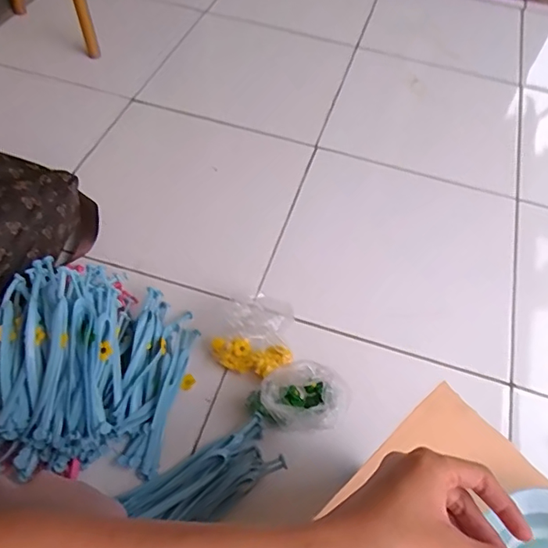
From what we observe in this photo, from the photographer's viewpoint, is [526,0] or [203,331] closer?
[203,331]

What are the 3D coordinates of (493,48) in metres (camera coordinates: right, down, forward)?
(0.559, -0.575, 1.283)

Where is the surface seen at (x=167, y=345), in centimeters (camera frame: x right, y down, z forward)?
(-14.5, 9.8, 69.1)

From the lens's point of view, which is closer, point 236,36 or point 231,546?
point 231,546

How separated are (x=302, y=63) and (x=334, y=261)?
2.289 ft

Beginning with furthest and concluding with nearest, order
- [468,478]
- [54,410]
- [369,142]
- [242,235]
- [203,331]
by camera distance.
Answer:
[369,142] → [242,235] → [203,331] → [54,410] → [468,478]

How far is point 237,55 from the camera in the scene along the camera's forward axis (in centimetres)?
124.8

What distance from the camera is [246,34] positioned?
4.103 ft

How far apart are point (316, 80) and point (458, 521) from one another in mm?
1239

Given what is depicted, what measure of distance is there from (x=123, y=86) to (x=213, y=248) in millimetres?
614

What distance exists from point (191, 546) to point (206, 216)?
72.0 cm

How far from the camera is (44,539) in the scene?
0.764 ft

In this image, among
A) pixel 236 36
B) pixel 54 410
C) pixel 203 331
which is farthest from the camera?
pixel 236 36

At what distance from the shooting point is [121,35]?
4.064ft

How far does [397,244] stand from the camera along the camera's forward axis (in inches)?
35.19

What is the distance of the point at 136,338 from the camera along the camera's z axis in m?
0.677

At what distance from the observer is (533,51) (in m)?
1.463

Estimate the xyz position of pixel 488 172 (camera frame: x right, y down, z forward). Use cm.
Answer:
(55.5, -26.3, 130.6)

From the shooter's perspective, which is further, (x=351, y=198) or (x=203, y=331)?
(x=351, y=198)

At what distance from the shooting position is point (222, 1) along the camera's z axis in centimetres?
128.1

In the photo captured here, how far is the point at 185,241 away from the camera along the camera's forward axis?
906 mm

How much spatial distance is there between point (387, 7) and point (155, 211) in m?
0.884

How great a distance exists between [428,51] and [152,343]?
3.556 ft
